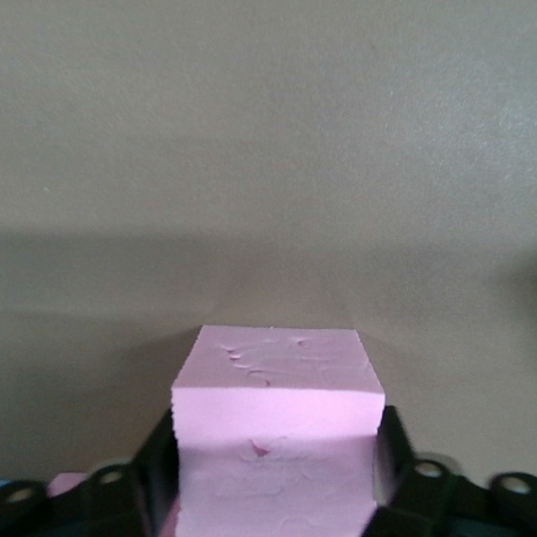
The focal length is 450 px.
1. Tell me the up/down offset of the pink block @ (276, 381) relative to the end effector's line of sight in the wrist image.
I'd say 1.1 inches up.
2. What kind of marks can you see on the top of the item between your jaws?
Small dents and nicks
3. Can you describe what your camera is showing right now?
A pale pink block with a nicked surface sits between the black jaws of my gripper, over a plain grey surface.
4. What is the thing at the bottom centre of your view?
A pink block
